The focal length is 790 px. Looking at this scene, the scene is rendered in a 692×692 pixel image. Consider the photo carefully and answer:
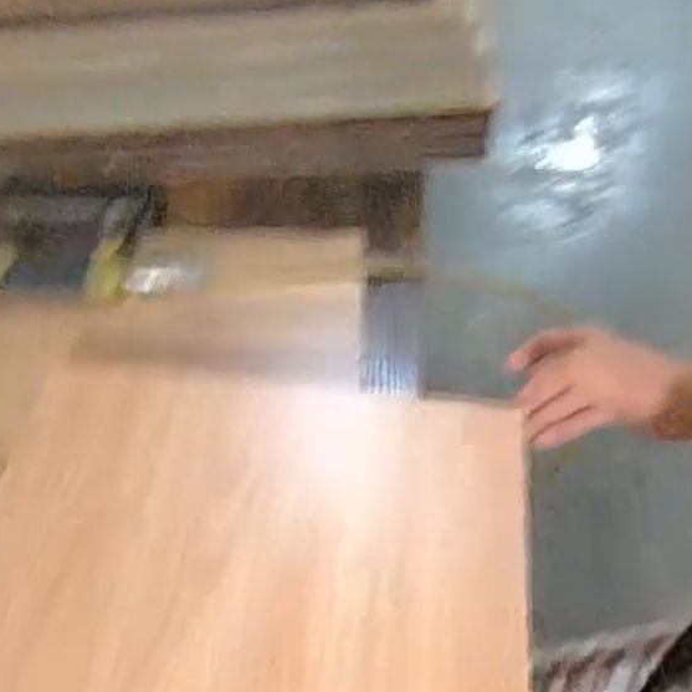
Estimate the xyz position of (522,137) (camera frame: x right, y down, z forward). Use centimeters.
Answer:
(49.4, -58.6, 222.0)

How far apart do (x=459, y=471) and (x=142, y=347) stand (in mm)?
271

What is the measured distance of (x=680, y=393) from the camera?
507 mm

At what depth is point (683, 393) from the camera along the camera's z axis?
50.6 centimetres

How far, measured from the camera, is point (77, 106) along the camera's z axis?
702 millimetres

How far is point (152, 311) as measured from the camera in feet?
2.215

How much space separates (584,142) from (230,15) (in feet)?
5.415

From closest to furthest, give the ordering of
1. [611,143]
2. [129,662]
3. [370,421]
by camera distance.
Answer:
[129,662], [370,421], [611,143]

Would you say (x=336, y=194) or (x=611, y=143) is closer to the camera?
(x=336, y=194)

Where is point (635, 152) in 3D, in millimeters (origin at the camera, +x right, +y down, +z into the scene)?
(767, -517, 2126)

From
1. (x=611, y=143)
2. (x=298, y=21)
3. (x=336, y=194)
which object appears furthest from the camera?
(x=611, y=143)

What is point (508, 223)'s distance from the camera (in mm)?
2107

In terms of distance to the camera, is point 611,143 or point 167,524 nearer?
point 167,524

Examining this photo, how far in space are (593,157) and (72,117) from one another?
1702 millimetres

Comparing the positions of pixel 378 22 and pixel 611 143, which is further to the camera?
pixel 611 143

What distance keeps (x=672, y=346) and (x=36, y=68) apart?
5.995 feet

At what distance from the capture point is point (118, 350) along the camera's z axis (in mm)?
638

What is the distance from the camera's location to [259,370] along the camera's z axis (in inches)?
26.15

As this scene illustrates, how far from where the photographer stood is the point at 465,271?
71.4cm

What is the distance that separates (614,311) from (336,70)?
1.549 meters

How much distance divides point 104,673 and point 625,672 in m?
0.342

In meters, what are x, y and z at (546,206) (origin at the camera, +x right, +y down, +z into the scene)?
(0.478, -0.335, 1.915)

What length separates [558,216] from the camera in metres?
1.954
